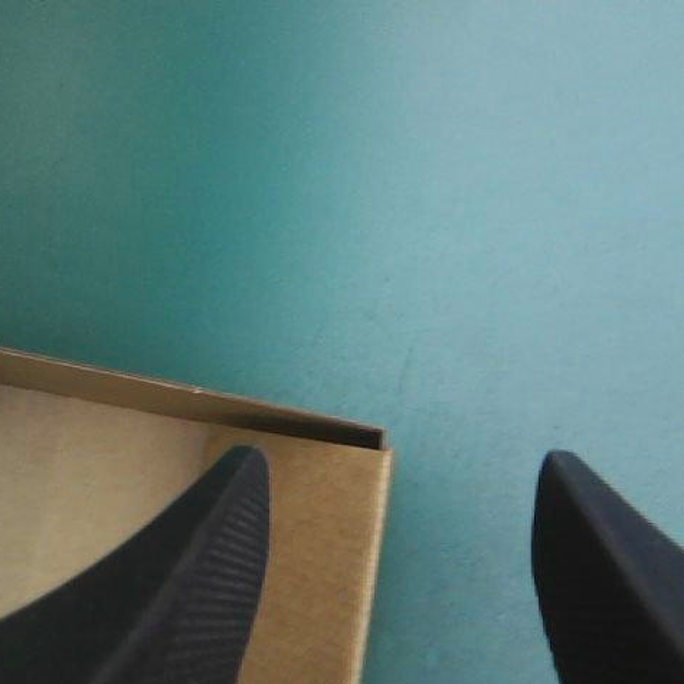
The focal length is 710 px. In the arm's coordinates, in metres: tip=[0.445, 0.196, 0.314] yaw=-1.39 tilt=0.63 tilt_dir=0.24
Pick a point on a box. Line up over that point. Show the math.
Box: pixel (59, 457)
Spot straight below the gripper: (409, 503)
Gap right in the picture ≈ -0.163 m
Gap up in the picture ≈ 0.018 m
Picture right, in the arm's axes = (cos(yaw), sin(yaw)) = (cos(-1.39), sin(-1.39)) = (0.180, -0.984)
Picture up, in the arm's axes = (-sin(yaw), cos(yaw)) = (0.984, 0.180)
Move = gap right × picture right + gap up × picture up = -0.163 × (0.180, -0.984) + 0.018 × (0.984, 0.180) = (-0.012, 0.164) m
New position = tip + move = (0.445, 0.196) + (-0.012, 0.164) = (0.433, 0.360) m
Distance to move = √((-0.012)² + 0.164²) = 0.164 m
Lined up already (within 0.02 m)? 0.164 ≥ 0.02, so no
